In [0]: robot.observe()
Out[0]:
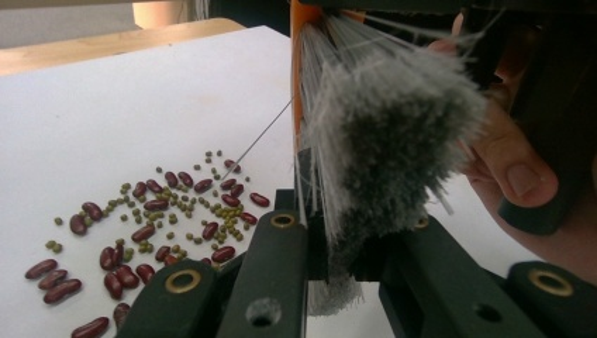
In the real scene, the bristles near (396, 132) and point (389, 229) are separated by 26mm, point to point.
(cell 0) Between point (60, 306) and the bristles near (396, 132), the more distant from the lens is point (60, 306).
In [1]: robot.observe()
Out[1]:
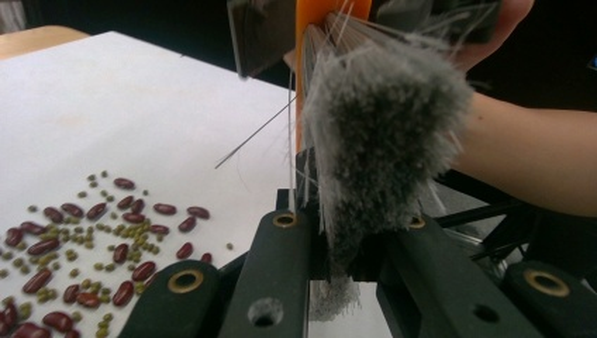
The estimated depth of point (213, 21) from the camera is 819mm.
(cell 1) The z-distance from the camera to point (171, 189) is 263mm.
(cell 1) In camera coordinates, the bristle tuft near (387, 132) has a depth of 56mm.
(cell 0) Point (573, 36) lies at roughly 82mm from the camera.
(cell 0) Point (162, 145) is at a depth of 273mm.
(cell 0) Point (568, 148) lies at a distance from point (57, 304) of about 249mm.
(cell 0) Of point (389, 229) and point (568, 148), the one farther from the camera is point (568, 148).
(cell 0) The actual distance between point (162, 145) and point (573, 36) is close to 274mm.
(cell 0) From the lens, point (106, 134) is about 269mm away.
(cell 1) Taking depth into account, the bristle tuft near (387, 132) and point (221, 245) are 203mm apart.
